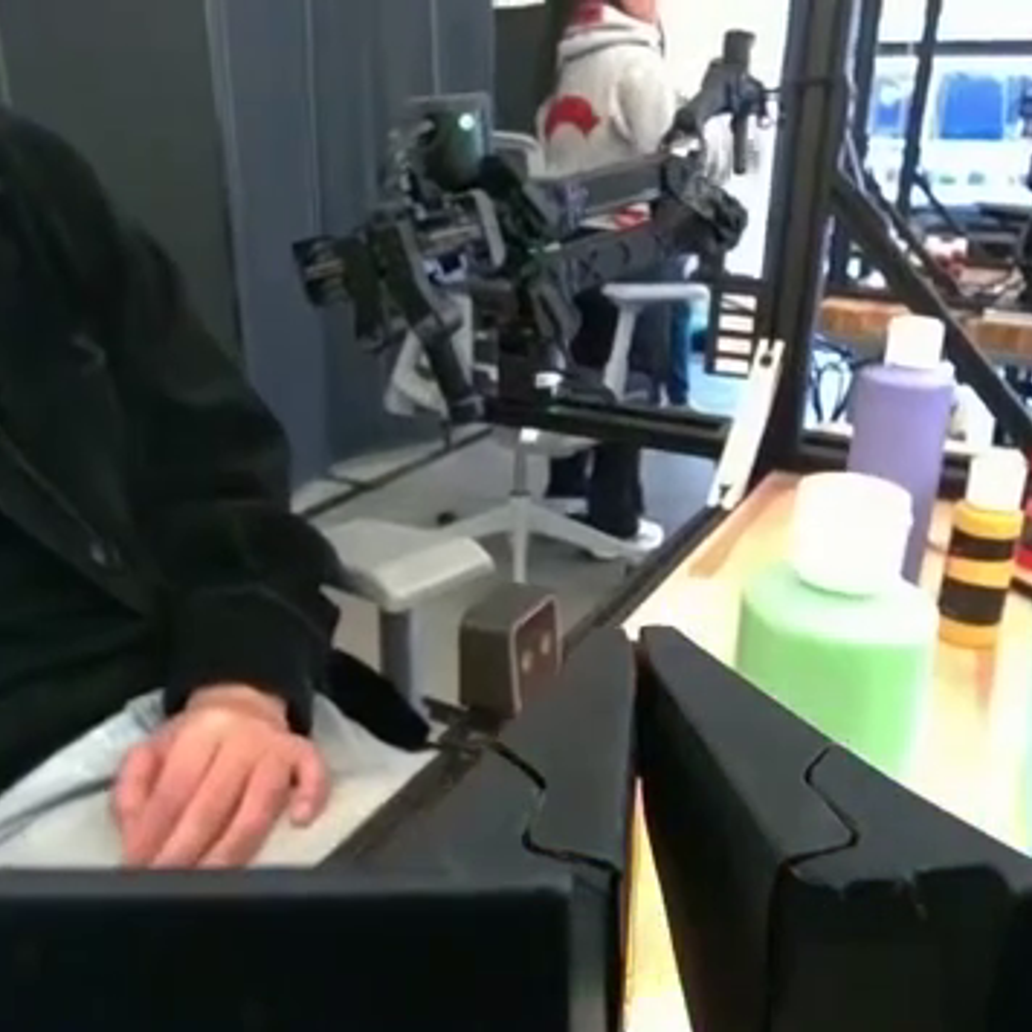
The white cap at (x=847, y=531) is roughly 2.8 centimetres across.
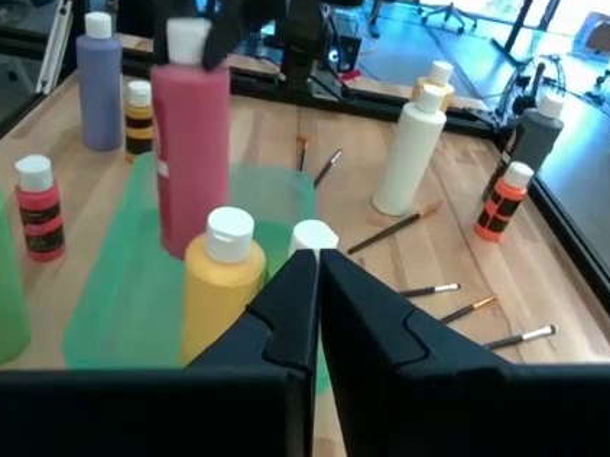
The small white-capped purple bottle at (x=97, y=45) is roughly 4.5 centimetres across.
